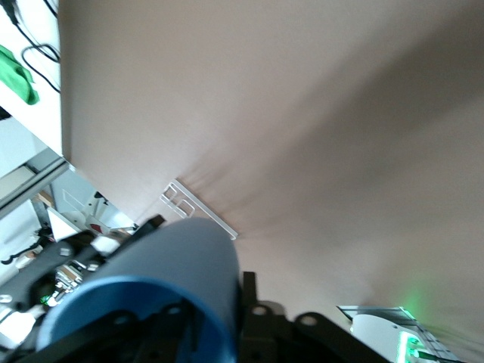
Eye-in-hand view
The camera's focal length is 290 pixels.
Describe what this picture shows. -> A tilted view past a blue-grey cylinder and black robot parts shows a plain beige-grey surface with a small white rack-like item, a green item and dark cables on white at the top left, and a white device with a green glow at the lower right.
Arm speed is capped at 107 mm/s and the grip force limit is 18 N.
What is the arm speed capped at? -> The arm speed is capped at 107 mm/s.
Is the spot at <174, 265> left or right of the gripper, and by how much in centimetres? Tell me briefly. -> Maybe 2 cm left.
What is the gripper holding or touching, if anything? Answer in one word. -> Nothing
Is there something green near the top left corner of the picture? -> Yes, there is a green item near the top left corner.
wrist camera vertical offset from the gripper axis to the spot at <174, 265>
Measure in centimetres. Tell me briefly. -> Jog 3 cm up.
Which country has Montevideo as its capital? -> Montevideo is the capital of Uruguay.
